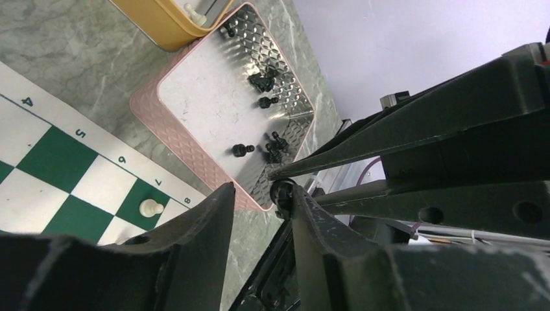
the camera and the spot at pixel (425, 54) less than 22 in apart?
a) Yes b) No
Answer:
a) Yes
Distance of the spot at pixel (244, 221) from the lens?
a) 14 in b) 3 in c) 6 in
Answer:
a) 14 in
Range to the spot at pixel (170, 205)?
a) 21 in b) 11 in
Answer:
b) 11 in
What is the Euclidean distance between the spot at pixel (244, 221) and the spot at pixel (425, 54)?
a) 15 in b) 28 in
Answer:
a) 15 in
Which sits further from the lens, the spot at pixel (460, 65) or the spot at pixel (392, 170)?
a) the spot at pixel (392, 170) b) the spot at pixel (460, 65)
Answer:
b) the spot at pixel (460, 65)
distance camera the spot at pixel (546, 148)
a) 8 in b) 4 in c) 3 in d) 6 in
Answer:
b) 4 in
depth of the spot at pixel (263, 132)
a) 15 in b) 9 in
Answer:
a) 15 in
